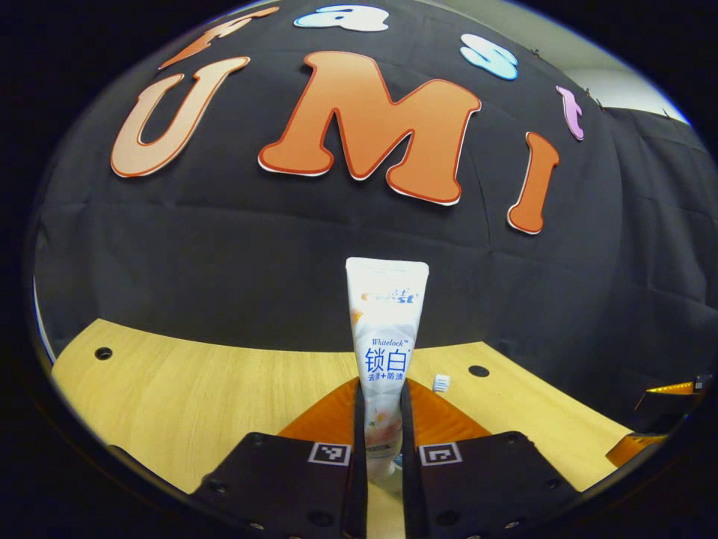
Looking through the camera, point [292, 129] is about 35.0cm away.
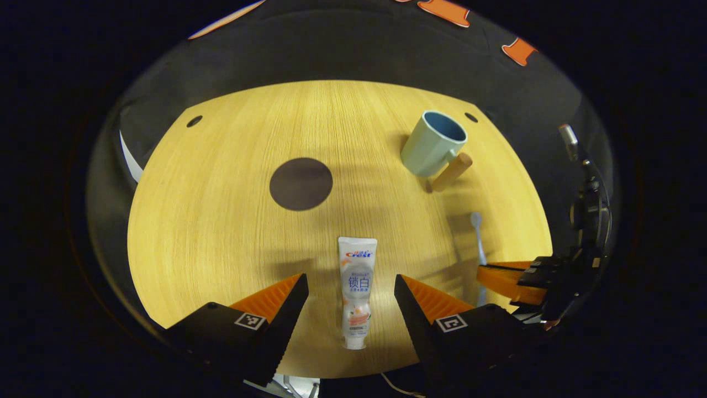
Looking through the camera, point [290, 78] is about 44.6cm away.
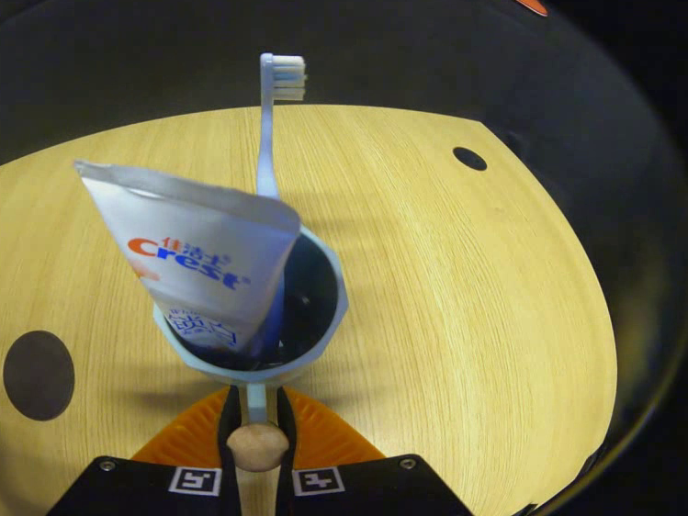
Looking through the camera, point [41, 441] is about 8.9cm away.
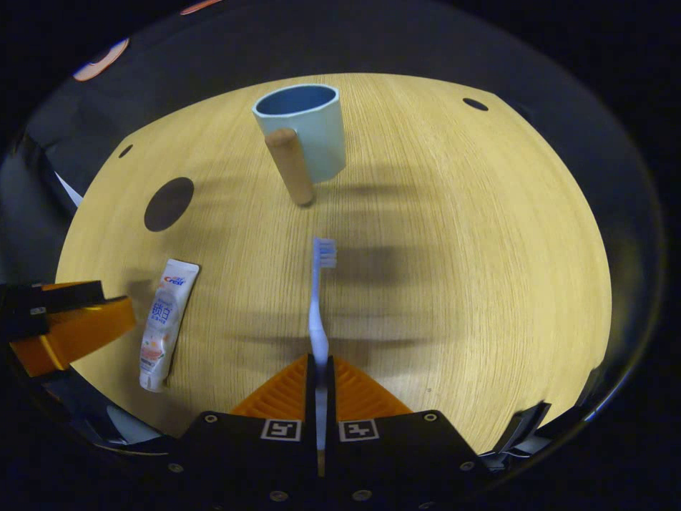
Looking through the camera, point [486, 144] is about 22.6cm away.
